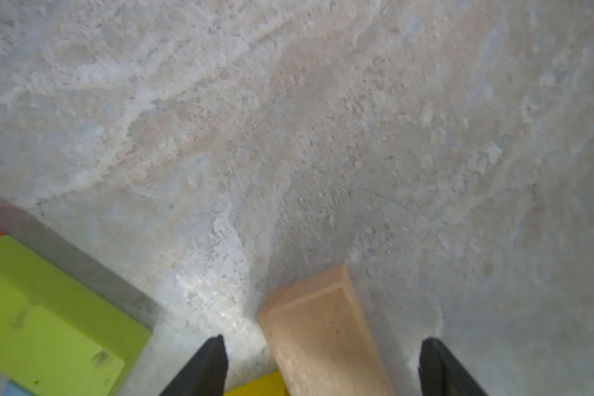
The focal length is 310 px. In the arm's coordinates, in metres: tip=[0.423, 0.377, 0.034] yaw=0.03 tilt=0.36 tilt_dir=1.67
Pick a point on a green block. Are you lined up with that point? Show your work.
Green block: pixel (30, 324)
Going straight down, the gripper lands at: (330, 349)
Offset right in the image ≈ -0.098 m
Offset up in the image ≈ 0.005 m
Image right, in the arm's axes = (cos(yaw), sin(yaw)) = (cos(0.03), sin(0.03)) = (1.000, 0.030)
Image up, in the arm's axes = (-sin(yaw), cos(yaw)) = (-0.030, 1.000)
Move = offset right * image right + offset up * image up = -0.098 * (1.000, 0.030) + 0.005 * (-0.030, 1.000) = (-0.098, 0.002) m
Target = tip + move = (0.423, 0.377) + (-0.098, 0.002) = (0.325, 0.379) m
Length of the move = sqrt((-0.098)^2 + 0.002^2) = 0.098 m
Lined up (within 0.02 m)? 0.098 >= 0.02, so no
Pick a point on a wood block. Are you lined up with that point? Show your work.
Wood block: pixel (330, 358)
Going straight down, the gripper lands at: (330, 349)
Offset right in the image ≈ 0.000 m
Offset up in the image ≈ -0.003 m
Image right, in the arm's axes = (cos(yaw), sin(yaw)) = (cos(0.03), sin(0.03)) = (1.000, 0.030)
Image up, in the arm's axes = (-sin(yaw), cos(yaw)) = (-0.030, 1.000)
Move = offset right * image right + offset up * image up = 0.000 * (1.000, 0.030) + (-0.003) * (-0.030, 1.000) = (0.000, -0.003) m
Target = tip + move = (0.423, 0.377) + (0.000, -0.003) = (0.423, 0.374) m
Length of the move = sqrt(0.000^2 + (-0.003)^2) = 0.003 m
Lined up (within 0.02 m)? 0.003 < 0.02, so yes
